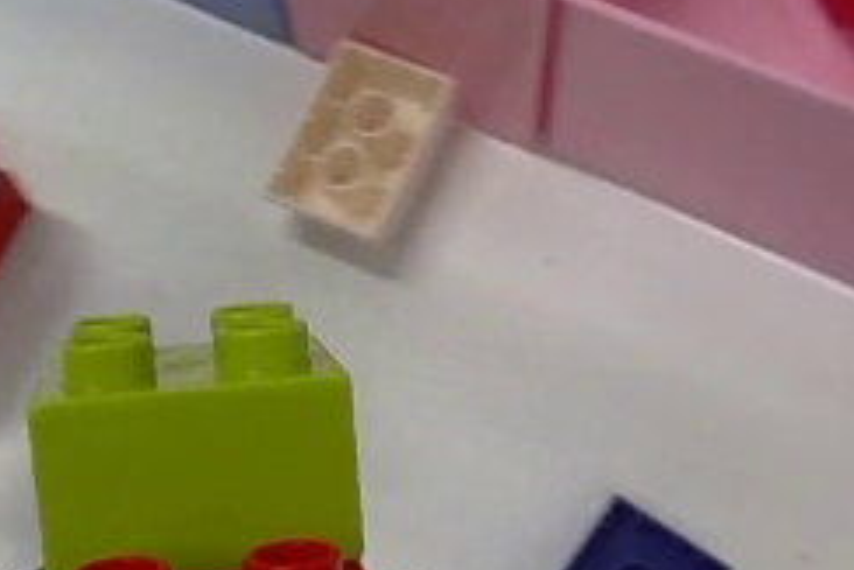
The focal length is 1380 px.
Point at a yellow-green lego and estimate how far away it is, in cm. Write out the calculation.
Location: (190, 456)
Opposite edges: (32, 458), (356, 427)
Apparent size = sqrt((356 - 32)^2 + (458 - 427)^2) = 325 px
Actual size: about 3.2 cm
Depth = focal length * actual size / apparent size = 1380 * 3.2 / 325 = 13.6 cm
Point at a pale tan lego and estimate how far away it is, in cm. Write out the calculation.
Location: (369, 141)
Opposite edges: (326, 226), (406, 63)
Apparent size = sqrt((406 - 326)^2 + (226 - 63)^2) = 182 px
Actual size: about 4.7 cm
Depth = focal length * actual size / apparent size = 1380 * 4.7 / 182 = 35.6 cm
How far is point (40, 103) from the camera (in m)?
0.39
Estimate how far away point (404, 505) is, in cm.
33.8
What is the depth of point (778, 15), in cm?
35.6
